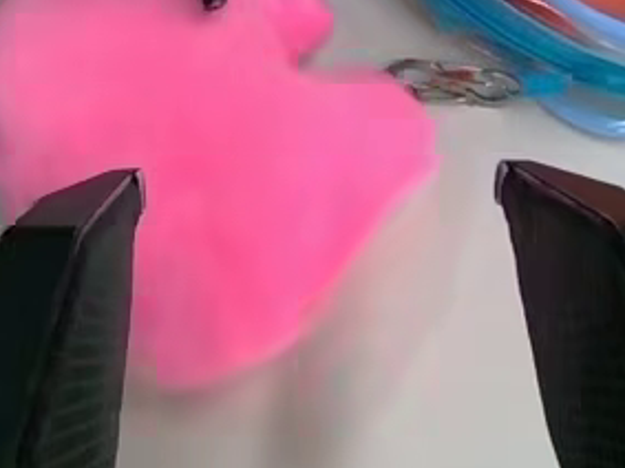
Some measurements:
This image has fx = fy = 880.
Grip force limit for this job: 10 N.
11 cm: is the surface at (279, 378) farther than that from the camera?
Yes
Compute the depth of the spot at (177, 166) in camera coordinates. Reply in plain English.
Depth: 18.5 cm.
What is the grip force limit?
10 N.
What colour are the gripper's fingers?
Black.
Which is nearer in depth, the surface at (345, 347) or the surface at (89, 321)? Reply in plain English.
That's the surface at (89, 321).
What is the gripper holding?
The gripper isn't visibly holding anything; its jaws are open above a pink object.
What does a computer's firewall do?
It monitors network traffic and blocks connections that aren't allowed.
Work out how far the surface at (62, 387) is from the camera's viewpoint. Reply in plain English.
Roughly 6.7 cm.
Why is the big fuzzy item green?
It's not green, it's bright pink.
